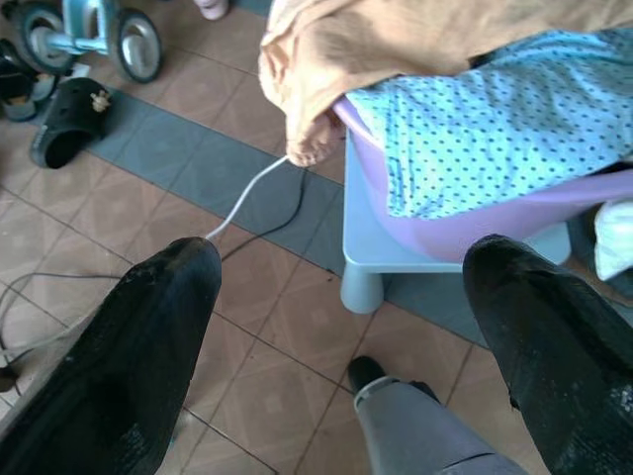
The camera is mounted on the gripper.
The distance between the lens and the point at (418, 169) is 235 mm.
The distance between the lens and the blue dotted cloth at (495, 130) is 220 mm.
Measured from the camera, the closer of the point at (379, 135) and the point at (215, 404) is the point at (379, 135).
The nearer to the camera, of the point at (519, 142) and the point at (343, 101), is the point at (519, 142).
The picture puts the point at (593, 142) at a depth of 209 mm.
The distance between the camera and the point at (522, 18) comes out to 228 mm.
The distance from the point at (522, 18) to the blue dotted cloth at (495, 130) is 71 mm.
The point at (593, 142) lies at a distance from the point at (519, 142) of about 37 mm.
